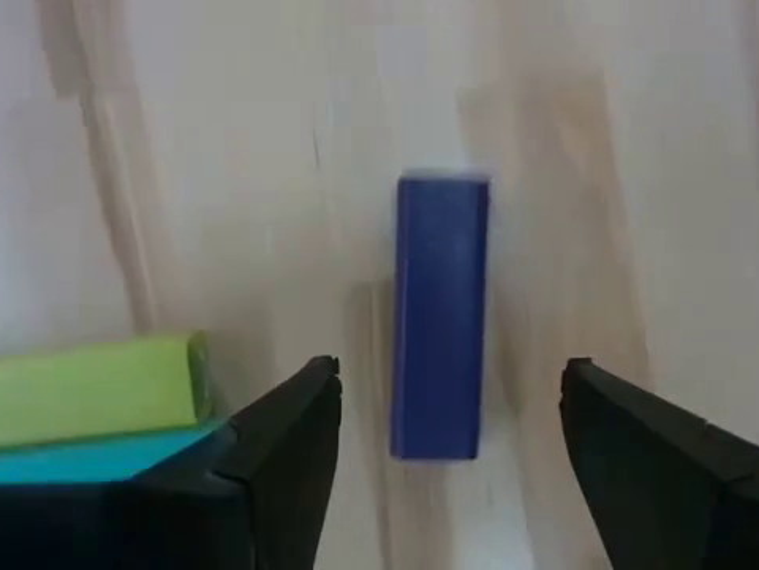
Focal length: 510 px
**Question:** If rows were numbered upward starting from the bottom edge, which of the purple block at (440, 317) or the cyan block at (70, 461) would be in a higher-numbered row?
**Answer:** the purple block

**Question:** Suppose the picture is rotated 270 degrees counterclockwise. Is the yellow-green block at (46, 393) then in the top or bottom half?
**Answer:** top

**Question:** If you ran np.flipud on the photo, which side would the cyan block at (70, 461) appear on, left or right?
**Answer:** left

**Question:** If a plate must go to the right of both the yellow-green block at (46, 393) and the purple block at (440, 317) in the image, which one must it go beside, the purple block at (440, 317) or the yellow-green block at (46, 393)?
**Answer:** the purple block

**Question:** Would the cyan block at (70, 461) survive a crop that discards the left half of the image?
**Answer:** no

